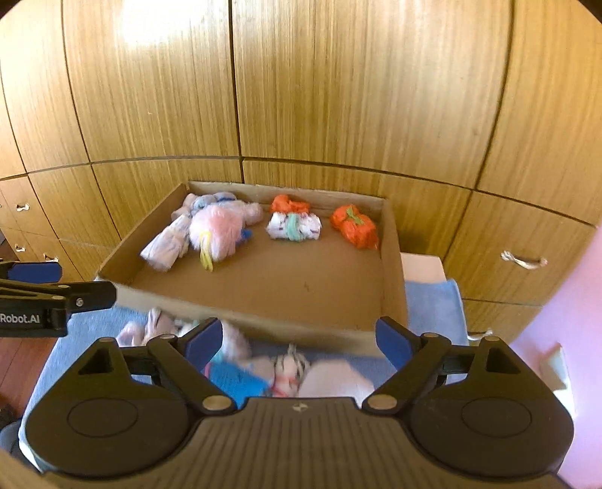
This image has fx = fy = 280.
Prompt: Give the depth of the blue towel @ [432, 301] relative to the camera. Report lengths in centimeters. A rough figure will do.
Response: Somewhere near 29 cm.

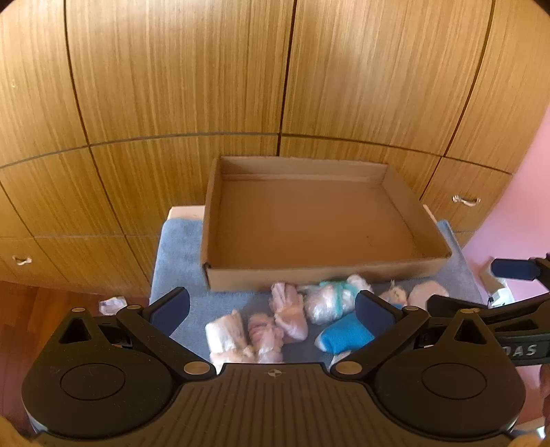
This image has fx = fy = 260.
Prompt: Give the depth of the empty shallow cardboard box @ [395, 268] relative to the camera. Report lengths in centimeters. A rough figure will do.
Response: Somewhere near 28 cm.

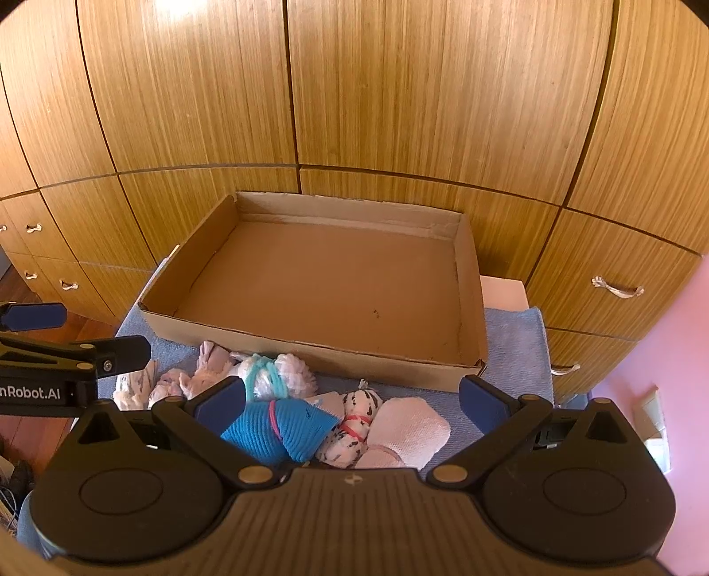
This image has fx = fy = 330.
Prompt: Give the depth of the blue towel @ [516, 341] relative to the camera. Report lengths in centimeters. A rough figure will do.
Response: Somewhere near 30 cm.

